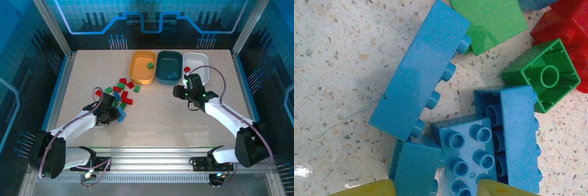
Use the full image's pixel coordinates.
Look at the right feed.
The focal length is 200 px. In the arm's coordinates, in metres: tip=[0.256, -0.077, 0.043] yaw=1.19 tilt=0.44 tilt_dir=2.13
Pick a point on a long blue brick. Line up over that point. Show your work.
Long blue brick: pixel (419, 79)
Going straight down, the gripper lands at: (432, 186)
Offset right in the picture ≈ -0.007 m
Offset up in the picture ≈ 0.051 m
Picture right, in the arm's axes = (cos(yaw), sin(yaw)) = (cos(1.19), sin(1.19)) = (0.372, 0.928)
Picture up, in the arm's axes = (-sin(yaw), cos(yaw)) = (-0.928, 0.372)
Move = offset right × picture right + offset up × picture up = -0.007 × (0.372, 0.928) + 0.051 × (-0.928, 0.372) = (-0.050, 0.012) m
Target = tip + move = (0.256, -0.077) + (-0.050, 0.012) = (0.206, -0.065) m
Distance to move = √((-0.050)² + 0.012²) = 0.051 m
Already lined up (within 0.02 m)? 0.051 ≥ 0.02, so no
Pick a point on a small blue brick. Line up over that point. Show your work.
Small blue brick: pixel (416, 172)
Going straight down, the gripper lands at: (432, 186)
Offset right in the picture ≈ -0.007 m
Offset up in the picture ≈ 0.008 m
Picture right, in the arm's axes = (cos(yaw), sin(yaw)) = (cos(1.19), sin(1.19)) = (0.372, 0.928)
Picture up, in the arm's axes = (-sin(yaw), cos(yaw)) = (-0.928, 0.372)
Move = offset right × picture right + offset up × picture up = -0.007 × (0.372, 0.928) + 0.008 × (-0.928, 0.372) = (-0.010, -0.004) m
Target = tip + move = (0.256, -0.077) + (-0.010, -0.004) = (0.246, -0.081) m
Distance to move = √((-0.010)² + (-0.004)²) = 0.011 m
Already lined up (within 0.02 m)? 0.011 < 0.02, so yes
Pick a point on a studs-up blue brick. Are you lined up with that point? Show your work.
Studs-up blue brick: pixel (464, 172)
Going straight down, the gripper lands at: (432, 186)
Offset right in the picture ≈ 0.019 m
Offset up in the picture ≈ 0.002 m
Picture right, in the arm's axes = (cos(yaw), sin(yaw)) = (cos(1.19), sin(1.19)) = (0.372, 0.928)
Picture up, in the arm's axes = (-sin(yaw), cos(yaw)) = (-0.928, 0.372)
Move = offset right × picture right + offset up × picture up = 0.019 × (0.372, 0.928) + 0.002 × (-0.928, 0.372) = (0.005, 0.018) m
Target = tip + move = (0.256, -0.077) + (0.005, 0.018) = (0.261, -0.059) m
Distance to move = √(0.005² + 0.018²) = 0.019 m
Lined up (within 0.02 m)? 0.019 < 0.02, so yes
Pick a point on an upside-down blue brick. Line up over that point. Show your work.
Upside-down blue brick: pixel (512, 137)
Going straight down, the gripper lands at: (432, 186)
Offset right in the picture ≈ 0.044 m
Offset up in the picture ≈ 0.022 m
Picture right, in the arm's axes = (cos(yaw), sin(yaw)) = (cos(1.19), sin(1.19)) = (0.372, 0.928)
Picture up, in the arm's axes = (-sin(yaw), cos(yaw)) = (-0.928, 0.372)
Move = offset right × picture right + offset up × picture up = 0.044 × (0.372, 0.928) + 0.022 × (-0.928, 0.372) = (-0.004, 0.049) m
Target = tip + move = (0.256, -0.077) + (-0.004, 0.049) = (0.252, -0.028) m
Distance to move = √((-0.004)² + 0.049²) = 0.049 m
Already lined up (within 0.02 m)? 0.049 ≥ 0.02, so no
